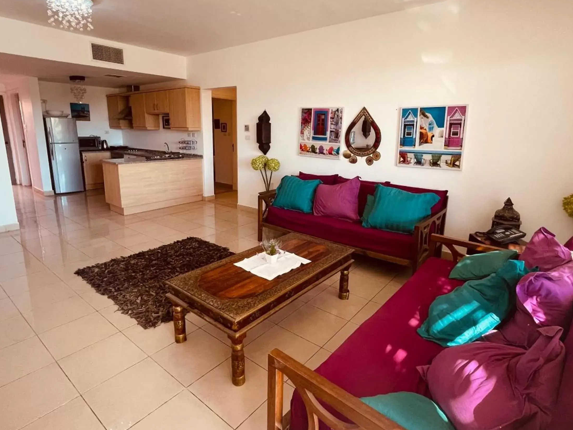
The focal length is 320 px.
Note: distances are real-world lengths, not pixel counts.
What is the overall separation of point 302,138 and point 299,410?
3.69 metres

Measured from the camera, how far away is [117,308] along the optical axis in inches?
103

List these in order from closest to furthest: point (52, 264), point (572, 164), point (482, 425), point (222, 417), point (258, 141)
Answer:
point (482, 425), point (222, 417), point (572, 164), point (52, 264), point (258, 141)

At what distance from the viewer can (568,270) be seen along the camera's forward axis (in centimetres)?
139

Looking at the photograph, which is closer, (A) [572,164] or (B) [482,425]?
(B) [482,425]

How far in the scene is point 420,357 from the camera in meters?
1.55

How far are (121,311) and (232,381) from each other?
122 centimetres

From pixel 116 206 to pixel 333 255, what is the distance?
14.0 ft

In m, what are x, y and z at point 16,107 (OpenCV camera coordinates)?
(-5.84, -2.34, 6.65)

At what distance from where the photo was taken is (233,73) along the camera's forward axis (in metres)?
5.10

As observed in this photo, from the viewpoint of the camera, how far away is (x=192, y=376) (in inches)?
77.4

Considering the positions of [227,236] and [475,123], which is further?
[227,236]

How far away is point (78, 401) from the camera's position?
5.82ft

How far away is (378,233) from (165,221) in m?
3.29

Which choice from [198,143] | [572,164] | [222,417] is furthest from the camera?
[198,143]

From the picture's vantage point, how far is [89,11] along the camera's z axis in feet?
10.7

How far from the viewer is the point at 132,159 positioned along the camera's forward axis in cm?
551

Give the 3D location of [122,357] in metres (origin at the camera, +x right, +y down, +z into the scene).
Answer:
(-1.06, 0.91, 2.10)

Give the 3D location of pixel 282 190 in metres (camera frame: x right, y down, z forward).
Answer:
(-0.06, -0.33, 4.04)

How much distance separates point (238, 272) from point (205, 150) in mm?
4330

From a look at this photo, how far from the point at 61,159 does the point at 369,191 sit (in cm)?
634

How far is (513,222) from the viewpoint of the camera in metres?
2.99
